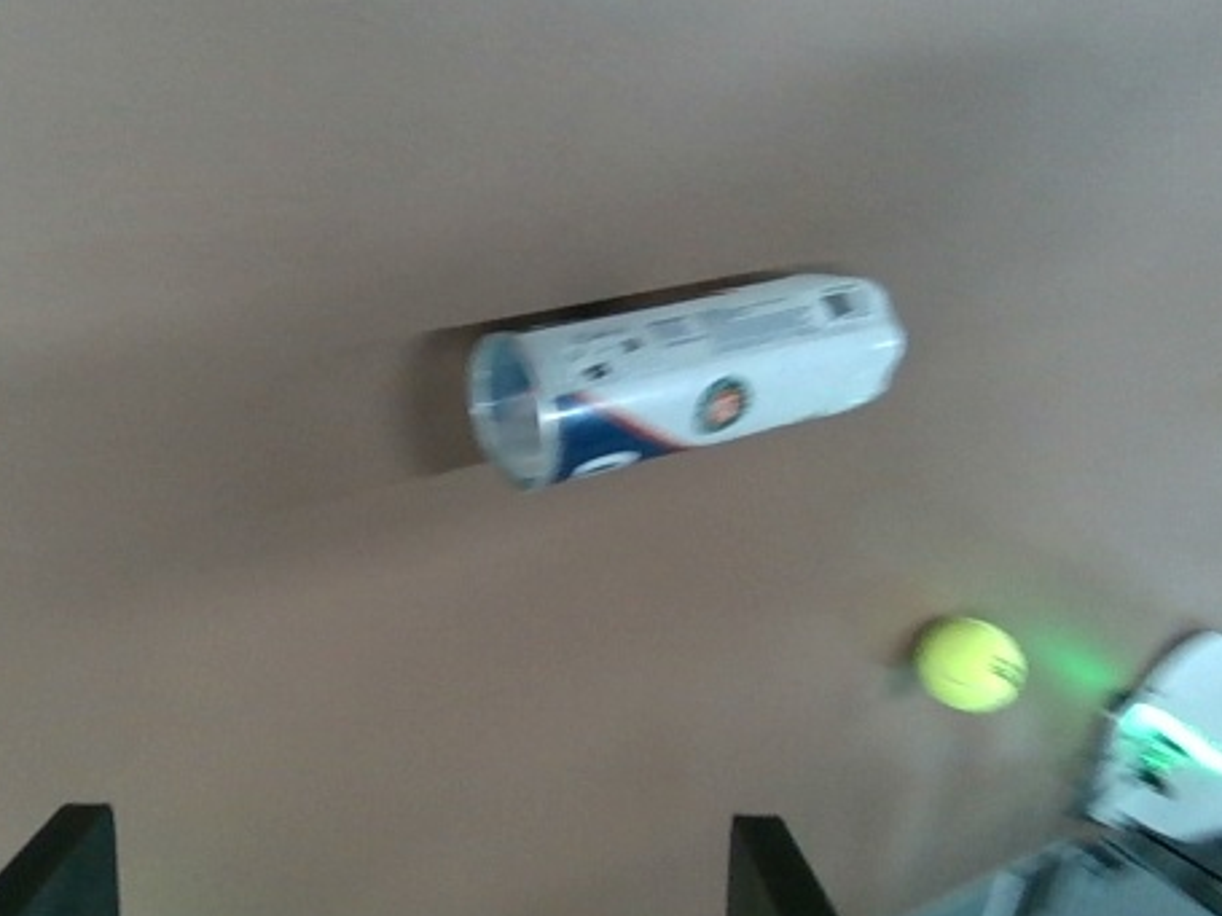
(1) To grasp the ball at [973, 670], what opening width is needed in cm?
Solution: 7.3
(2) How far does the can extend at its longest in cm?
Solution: 22.4
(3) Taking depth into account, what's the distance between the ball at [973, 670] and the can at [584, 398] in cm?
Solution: 45.9
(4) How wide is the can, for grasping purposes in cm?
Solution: 6.9
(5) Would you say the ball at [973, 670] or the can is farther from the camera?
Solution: ball
